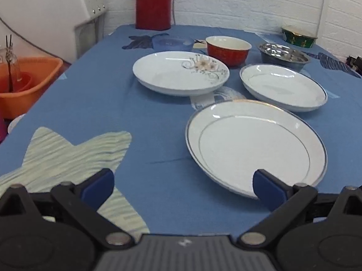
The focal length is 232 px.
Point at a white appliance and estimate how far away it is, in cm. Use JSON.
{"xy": [46, 2], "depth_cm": 60.9}
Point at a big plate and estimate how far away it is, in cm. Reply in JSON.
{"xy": [255, 148], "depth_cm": 28.6}
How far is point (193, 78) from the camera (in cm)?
45.4
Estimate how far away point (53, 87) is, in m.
0.401
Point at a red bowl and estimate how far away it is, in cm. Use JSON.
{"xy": [228, 50], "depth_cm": 47.7}
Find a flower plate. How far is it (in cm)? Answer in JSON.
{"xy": [180, 72], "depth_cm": 46.9}
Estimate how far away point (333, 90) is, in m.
0.481
